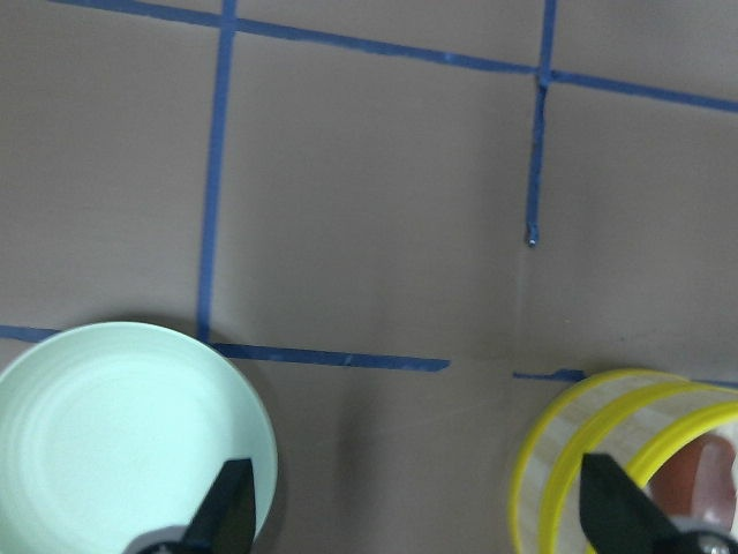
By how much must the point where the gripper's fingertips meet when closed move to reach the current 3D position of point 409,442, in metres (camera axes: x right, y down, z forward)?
(0.019, 0.077, 0.281)

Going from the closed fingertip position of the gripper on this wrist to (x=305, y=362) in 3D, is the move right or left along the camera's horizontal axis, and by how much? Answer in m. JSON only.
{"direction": "left", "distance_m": 0.066}

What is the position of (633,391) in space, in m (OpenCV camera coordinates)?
(0.198, 0.085, 0.405)

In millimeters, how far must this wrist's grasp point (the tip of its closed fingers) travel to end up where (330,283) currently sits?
281

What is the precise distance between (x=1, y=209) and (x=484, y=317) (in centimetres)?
38.8

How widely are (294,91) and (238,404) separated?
248 mm

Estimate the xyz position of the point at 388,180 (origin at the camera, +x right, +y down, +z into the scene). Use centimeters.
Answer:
(1.3, -8.1, 43.9)

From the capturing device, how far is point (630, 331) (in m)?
0.468

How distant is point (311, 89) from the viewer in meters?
0.429

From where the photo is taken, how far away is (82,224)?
0.411 metres

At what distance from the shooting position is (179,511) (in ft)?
1.346

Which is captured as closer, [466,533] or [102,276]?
[102,276]

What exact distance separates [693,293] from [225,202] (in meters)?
0.413

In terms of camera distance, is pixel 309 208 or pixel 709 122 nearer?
pixel 309 208

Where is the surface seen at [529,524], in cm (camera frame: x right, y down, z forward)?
(11.7, 18.2, 39.7)

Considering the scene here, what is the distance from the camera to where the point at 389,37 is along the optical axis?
1.432ft

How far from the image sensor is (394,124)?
1.440 ft

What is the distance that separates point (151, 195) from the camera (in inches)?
16.41

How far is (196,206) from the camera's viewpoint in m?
0.420

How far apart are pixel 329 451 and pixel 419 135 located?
26.8 centimetres

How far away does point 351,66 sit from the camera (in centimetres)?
43.2

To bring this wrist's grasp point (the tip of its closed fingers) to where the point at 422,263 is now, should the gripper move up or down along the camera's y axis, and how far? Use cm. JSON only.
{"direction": "up", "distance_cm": 7.0}

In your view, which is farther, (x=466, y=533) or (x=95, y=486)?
(x=466, y=533)

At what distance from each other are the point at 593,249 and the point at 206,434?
0.353 meters

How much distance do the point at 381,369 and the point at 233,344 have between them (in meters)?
0.120
